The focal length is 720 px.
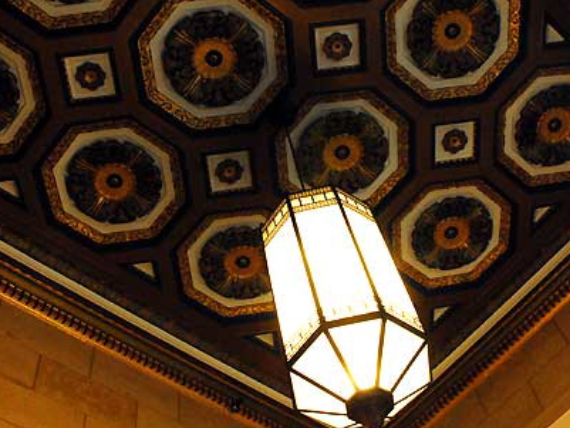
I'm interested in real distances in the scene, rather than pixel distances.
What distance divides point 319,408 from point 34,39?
8.23ft

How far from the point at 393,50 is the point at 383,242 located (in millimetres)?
1470

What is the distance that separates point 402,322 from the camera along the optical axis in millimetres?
2599

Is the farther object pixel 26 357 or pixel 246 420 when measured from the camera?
pixel 246 420

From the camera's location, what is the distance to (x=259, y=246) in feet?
15.2

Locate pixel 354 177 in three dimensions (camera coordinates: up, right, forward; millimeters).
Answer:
(232, 437, 4463)

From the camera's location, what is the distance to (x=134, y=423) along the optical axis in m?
4.06

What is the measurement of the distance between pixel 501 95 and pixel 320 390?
2500mm

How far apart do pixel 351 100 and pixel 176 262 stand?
150 centimetres

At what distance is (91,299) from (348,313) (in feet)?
7.32

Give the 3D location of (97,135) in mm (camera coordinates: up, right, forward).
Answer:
(457, -1087, 4221)

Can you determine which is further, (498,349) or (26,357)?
(498,349)

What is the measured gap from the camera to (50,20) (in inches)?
151

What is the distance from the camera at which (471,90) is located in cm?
429

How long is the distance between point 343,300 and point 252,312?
2.20 m

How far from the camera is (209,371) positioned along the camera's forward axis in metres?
4.63

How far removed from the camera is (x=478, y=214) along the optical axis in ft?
15.3

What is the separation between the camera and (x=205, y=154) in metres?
4.35

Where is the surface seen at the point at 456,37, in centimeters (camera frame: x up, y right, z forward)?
(104, 101, 412)

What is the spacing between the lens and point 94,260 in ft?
14.5
